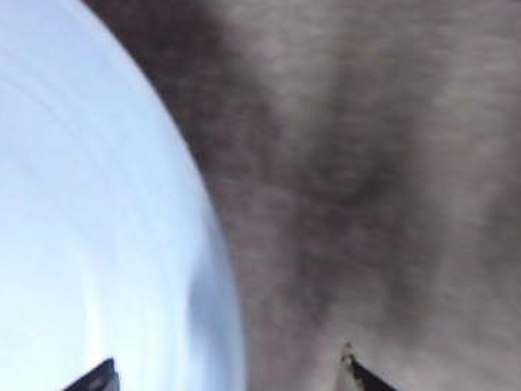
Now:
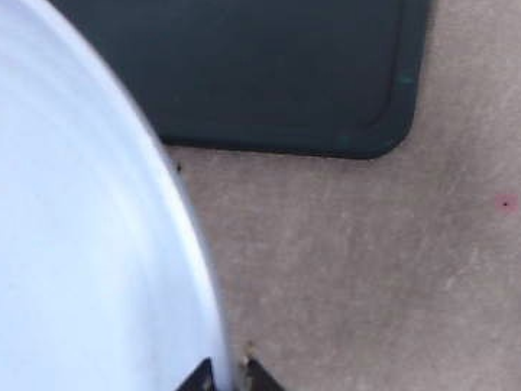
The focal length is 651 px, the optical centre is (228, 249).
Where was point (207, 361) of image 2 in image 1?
on the gripper
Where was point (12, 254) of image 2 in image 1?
out of view
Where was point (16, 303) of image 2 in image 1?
out of view
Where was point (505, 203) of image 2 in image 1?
out of view
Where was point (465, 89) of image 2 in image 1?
out of view
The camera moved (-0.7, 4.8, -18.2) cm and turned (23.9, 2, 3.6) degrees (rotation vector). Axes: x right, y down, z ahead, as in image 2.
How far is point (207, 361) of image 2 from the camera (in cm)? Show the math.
In image 1: it moves with the camera, so can't triangulate
Estimated depth ≈ 12.5 cm
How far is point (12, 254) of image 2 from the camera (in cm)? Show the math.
In image 1: out of view, so can't triangulate
Estimated depth ≈ 17.0 cm
